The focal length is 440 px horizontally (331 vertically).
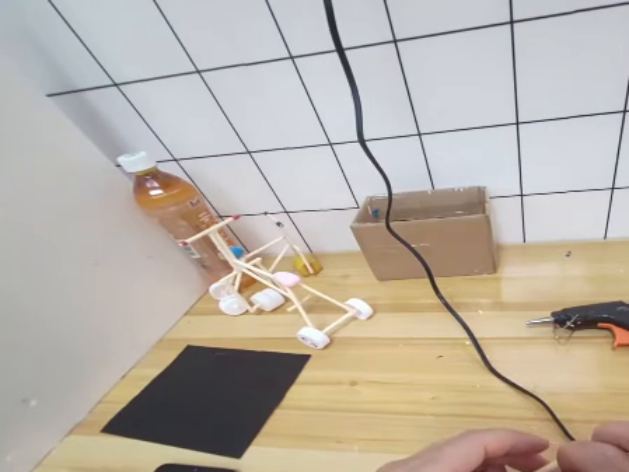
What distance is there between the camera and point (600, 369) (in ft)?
0.985

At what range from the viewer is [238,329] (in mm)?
561

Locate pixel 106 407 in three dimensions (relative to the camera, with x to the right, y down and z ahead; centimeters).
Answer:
(-20.7, 23.1, 47.4)

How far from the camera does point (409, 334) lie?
0.425 m

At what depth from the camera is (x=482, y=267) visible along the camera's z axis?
0.476m

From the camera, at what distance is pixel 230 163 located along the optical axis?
1.967ft

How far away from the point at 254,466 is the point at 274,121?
0.440 m

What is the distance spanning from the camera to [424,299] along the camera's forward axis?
0.473 metres

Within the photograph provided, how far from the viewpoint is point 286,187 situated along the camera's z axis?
0.585 m

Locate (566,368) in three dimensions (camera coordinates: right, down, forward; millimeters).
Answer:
(209, 143, 313)

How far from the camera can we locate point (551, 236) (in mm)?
505

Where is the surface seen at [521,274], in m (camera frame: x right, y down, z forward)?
(0.229, 0.051, 0.460)

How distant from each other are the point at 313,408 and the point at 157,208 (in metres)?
0.326

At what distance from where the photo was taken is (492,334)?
14.84 inches
